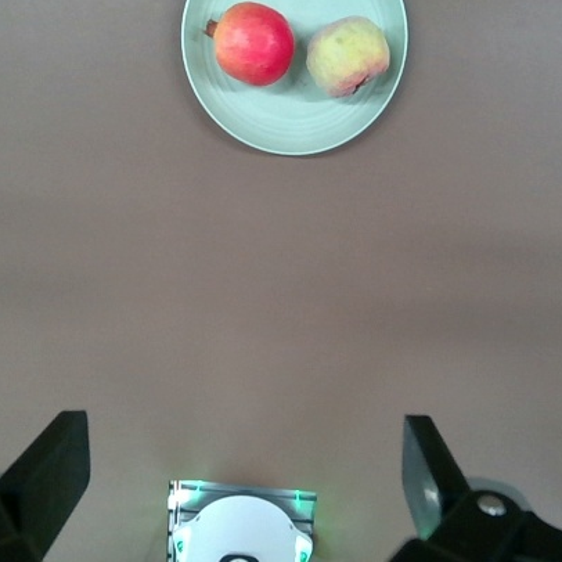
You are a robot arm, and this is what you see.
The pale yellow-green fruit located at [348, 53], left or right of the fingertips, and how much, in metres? Close to 0.071 m right.
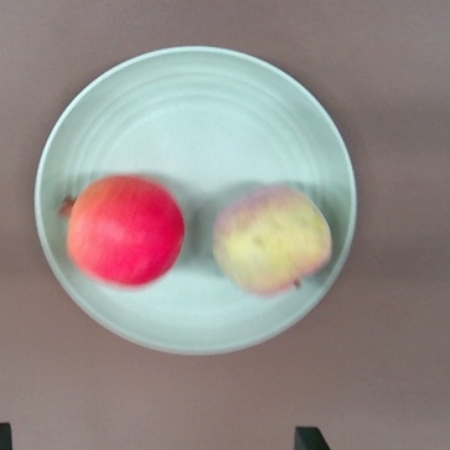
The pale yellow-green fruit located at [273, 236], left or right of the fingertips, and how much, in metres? Close to 0.065 m right.
